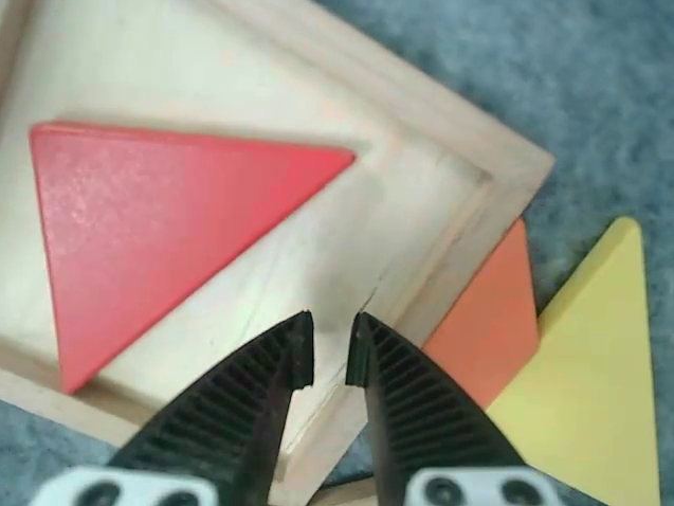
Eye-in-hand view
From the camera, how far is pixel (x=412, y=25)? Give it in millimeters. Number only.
101
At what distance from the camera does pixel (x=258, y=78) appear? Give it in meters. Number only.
0.104
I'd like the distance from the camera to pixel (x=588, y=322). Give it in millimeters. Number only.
120
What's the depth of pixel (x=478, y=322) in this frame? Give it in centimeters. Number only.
11.8
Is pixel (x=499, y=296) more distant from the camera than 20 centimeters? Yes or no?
No.
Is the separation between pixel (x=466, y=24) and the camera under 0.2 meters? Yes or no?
Yes.
